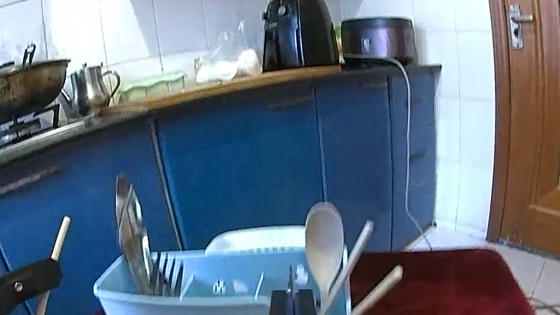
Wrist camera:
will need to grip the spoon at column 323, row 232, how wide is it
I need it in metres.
0.027 metres
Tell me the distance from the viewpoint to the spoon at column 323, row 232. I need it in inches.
10.0 inches
